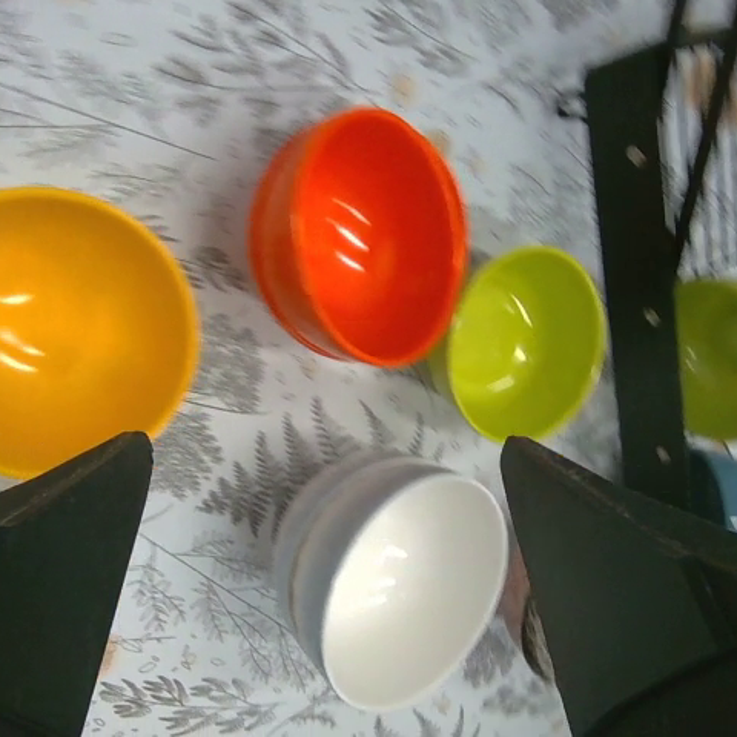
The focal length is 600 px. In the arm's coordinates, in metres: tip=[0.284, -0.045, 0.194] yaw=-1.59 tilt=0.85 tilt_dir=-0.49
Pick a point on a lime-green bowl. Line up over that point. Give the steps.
Lime-green bowl: pixel (518, 360)
Spot straight below the gripper: (170, 364)
Offset right in the picture ≈ 0.214 m
Offset up in the picture ≈ -0.007 m
Picture right, in the arm's axes = (cos(yaw), sin(yaw)) = (cos(-1.59), sin(-1.59)) = (-0.019, -1.000)
Picture up, in the arm's axes = (-sin(yaw), cos(yaw)) = (1.000, -0.019)
Move = offset right × picture right + offset up × picture up = 0.214 × (-0.019, -1.000) + (-0.007) × (1.000, -0.019) = (-0.011, -0.214) m
Goal = tip + move = (0.284, -0.045) + (-0.011, -0.214) = (0.273, -0.259) m
Distance to move = √((-0.011)² + (-0.214)²) = 0.214 m
Lined up already (within 0.02 m)? 0.214 ≥ 0.02, so no
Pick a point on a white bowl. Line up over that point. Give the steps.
White bowl: pixel (392, 545)
Spot straight below the gripper: (170, 364)
Offset right in the picture ≈ 0.110 m
Offset up in the picture ≈ -0.103 m
Picture right, in the arm's axes = (cos(yaw), sin(yaw)) = (cos(-1.59), sin(-1.59)) = (-0.019, -1.000)
Picture up, in the arm's axes = (-sin(yaw), cos(yaw)) = (1.000, -0.019)
Move = offset right × picture right + offset up × picture up = 0.110 × (-0.019, -1.000) + (-0.103) × (1.000, -0.019) = (-0.105, -0.108) m
Goal = tip + move = (0.284, -0.045) + (-0.105, -0.108) = (0.179, -0.153) m
Distance to move = √((-0.105)² + (-0.108)²) = 0.151 m
Lined up already (within 0.02 m)? 0.151 ≥ 0.02, so no
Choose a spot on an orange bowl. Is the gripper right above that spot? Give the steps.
Orange bowl: pixel (358, 218)
Spot straight below the gripper: (170, 364)
Offset right in the picture ≈ 0.083 m
Offset up in the picture ≈ 0.072 m
Picture right, in the arm's axes = (cos(yaw), sin(yaw)) = (cos(-1.59), sin(-1.59)) = (-0.019, -1.000)
Picture up, in the arm's axes = (-sin(yaw), cos(yaw)) = (1.000, -0.019)
Move = offset right × picture right + offset up × picture up = 0.083 × (-0.019, -1.000) + 0.072 × (1.000, -0.019) = (0.070, -0.084) m
Goal = tip + move = (0.284, -0.045) + (0.070, -0.084) = (0.354, -0.129) m
Distance to move = √(0.070² + (-0.084)²) = 0.109 m
Lined up (within 0.02 m)? 0.109 ≥ 0.02, so no
